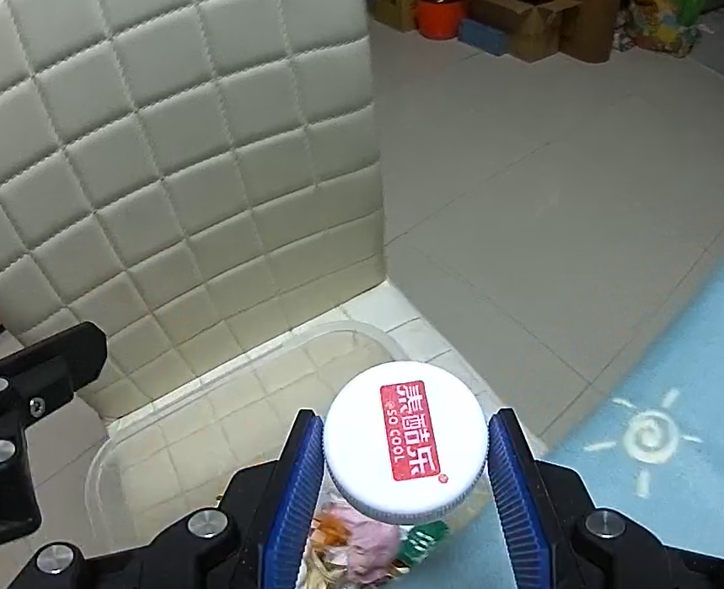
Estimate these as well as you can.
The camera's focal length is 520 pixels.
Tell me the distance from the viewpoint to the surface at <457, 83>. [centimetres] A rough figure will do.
177 centimetres
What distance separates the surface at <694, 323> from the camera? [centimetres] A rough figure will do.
21 centimetres
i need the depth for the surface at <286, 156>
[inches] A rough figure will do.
17 inches
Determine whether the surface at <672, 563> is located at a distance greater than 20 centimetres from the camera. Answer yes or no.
no
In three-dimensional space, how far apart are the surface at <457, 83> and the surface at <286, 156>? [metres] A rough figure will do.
1.54 metres
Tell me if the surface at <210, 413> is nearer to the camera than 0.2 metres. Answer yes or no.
no
